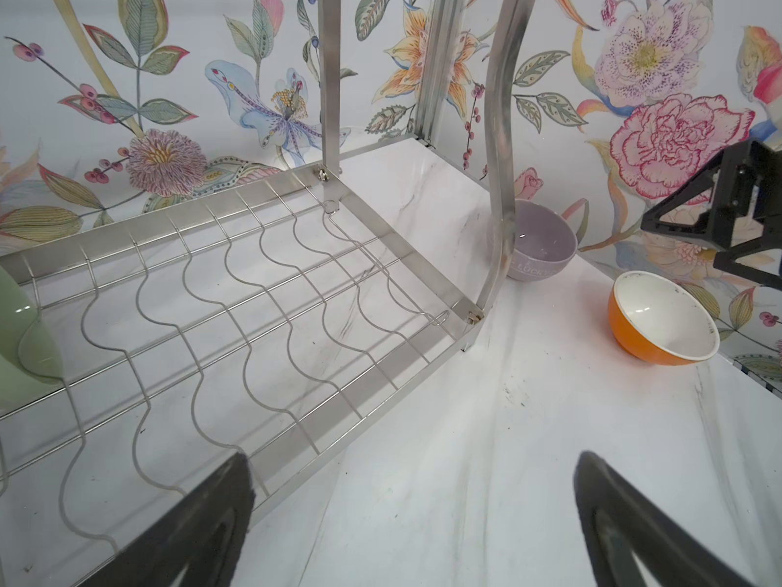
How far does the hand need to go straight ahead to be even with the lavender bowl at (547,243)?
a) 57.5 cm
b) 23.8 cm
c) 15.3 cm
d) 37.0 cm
d) 37.0 cm
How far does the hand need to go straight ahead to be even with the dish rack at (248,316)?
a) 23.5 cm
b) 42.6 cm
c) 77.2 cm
a) 23.5 cm
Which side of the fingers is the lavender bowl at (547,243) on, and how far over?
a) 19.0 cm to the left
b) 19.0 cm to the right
b) 19.0 cm to the right
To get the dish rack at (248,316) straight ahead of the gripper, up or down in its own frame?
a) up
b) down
b) down
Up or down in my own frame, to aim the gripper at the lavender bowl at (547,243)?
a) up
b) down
b) down
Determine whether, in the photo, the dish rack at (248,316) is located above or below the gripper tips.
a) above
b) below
a) above
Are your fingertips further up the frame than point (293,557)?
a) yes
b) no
a) yes
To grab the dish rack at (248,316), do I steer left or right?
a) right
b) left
b) left
